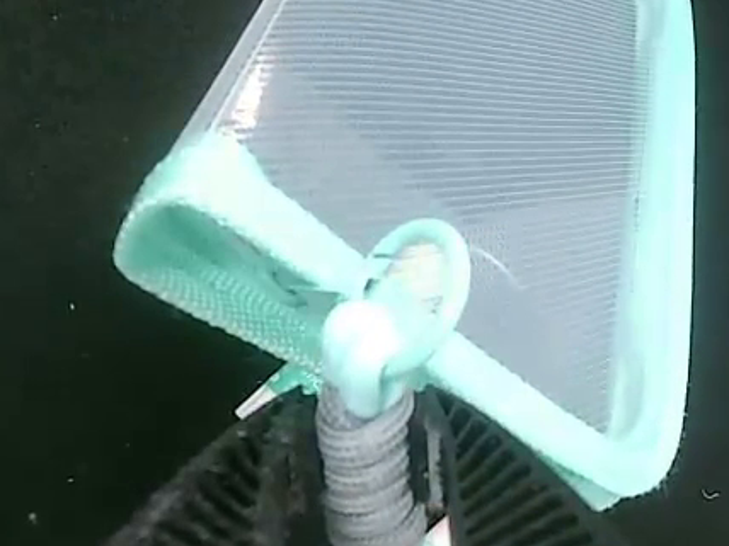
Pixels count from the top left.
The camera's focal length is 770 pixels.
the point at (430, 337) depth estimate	11.8 cm
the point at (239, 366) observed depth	24.4 cm
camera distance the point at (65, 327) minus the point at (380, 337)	11.8 cm
